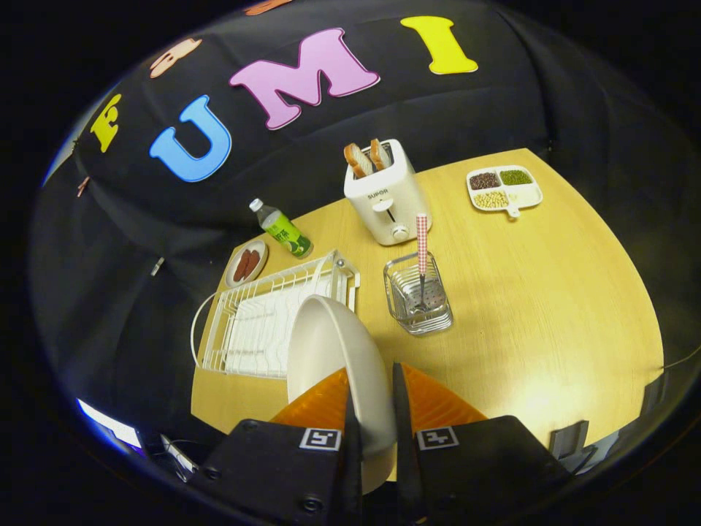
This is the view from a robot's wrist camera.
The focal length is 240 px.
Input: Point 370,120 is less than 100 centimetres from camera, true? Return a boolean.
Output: true
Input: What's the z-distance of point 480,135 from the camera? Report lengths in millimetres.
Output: 560 millimetres
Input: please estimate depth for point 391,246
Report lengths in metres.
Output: 0.488 metres
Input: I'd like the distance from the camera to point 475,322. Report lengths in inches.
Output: 12.0 inches
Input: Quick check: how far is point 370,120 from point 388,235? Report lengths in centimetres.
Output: 40.5 centimetres
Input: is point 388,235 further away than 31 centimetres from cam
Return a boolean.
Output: true
